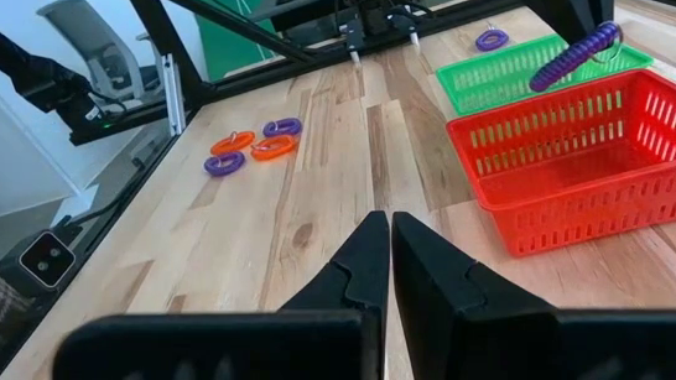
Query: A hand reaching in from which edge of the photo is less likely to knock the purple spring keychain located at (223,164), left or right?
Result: right
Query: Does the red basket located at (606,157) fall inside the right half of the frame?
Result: yes
